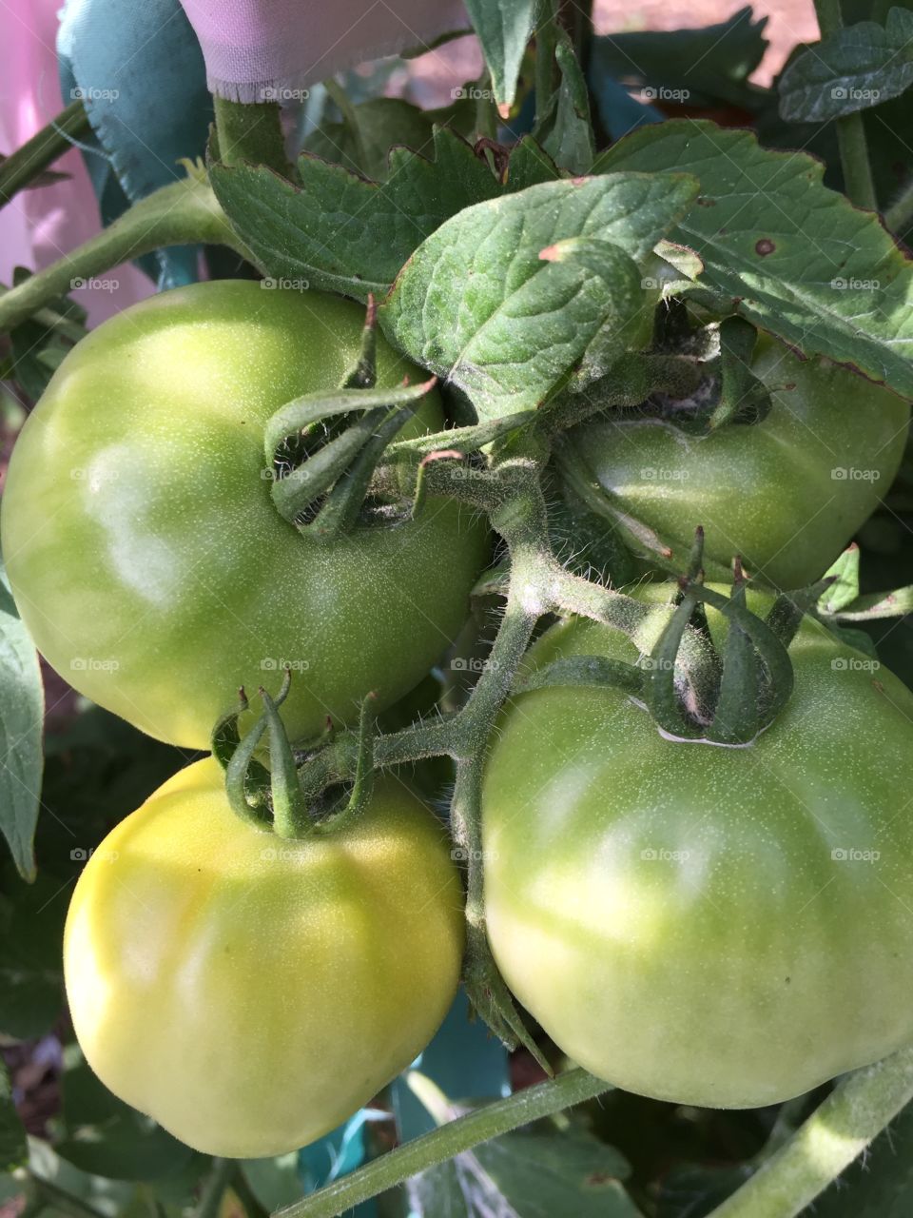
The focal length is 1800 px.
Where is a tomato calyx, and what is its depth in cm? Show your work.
Location: (336, 443)
Endpoints: (292, 524), (373, 300)
Apparent size = √((373 − 292)² + (524 − 300)²) = 238 px
Physical size ≈ 3.6 cm
Depth = focal length × physical size ÷ apparent size = 1800 × 3.6 ÷ 238 = 27.2 cm
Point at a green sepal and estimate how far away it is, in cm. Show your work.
Location: (737, 682)
Endpoints: (734, 743), (739, 563)
Apparent size = √((739 − 734)² + (743 − 563)²) = 180 px
Physical size ≈ 2.7 cm
Depth = focal length × physical size ÷ apparent size = 1800 × 2.7 ÷ 180 = 27.0 cm
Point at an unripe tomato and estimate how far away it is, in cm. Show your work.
Location: (261, 962)
Endpoints: (70, 1013), (461, 912)
Apparent size = √((461 − 70)² + (1013 − 912)²) = 404 px
Physical size ≈ 6.4 cm
Depth = focal length × physical size ÷ apparent size = 1800 × 6.4 ÷ 404 = 28.5 cm
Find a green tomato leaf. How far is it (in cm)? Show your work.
Location: (534, 285)
Endpoints: (414, 358), (694, 183)
Apparent size = √((694 − 414)² + (358 − 183)²) = 330 px
Physical size ≈ 4.8 cm
Depth = focal length × physical size ÷ apparent size = 1800 × 4.8 ÷ 330 = 26.2 cm
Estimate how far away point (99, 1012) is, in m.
0.290
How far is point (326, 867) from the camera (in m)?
0.286
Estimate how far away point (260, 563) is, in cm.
28.3
